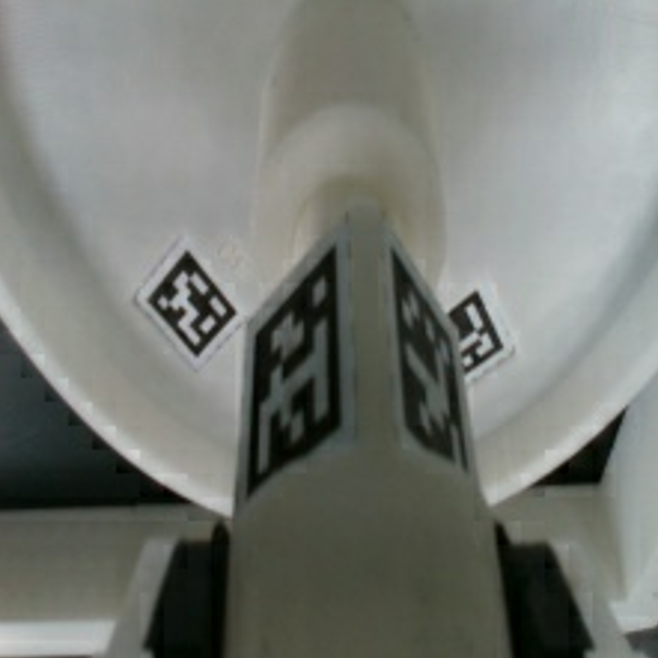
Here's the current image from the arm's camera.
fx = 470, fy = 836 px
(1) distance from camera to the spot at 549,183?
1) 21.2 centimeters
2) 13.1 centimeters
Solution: 2
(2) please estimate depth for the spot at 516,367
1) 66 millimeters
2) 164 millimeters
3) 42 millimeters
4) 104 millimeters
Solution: 2
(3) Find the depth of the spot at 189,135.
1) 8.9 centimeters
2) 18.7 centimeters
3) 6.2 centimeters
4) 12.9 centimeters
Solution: 4
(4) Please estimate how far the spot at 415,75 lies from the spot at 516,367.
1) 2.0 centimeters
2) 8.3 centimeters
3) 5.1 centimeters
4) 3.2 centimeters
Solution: 2
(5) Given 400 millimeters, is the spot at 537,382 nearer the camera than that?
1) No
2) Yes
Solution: 2
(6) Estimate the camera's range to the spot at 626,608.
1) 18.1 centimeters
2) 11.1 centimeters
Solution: 1
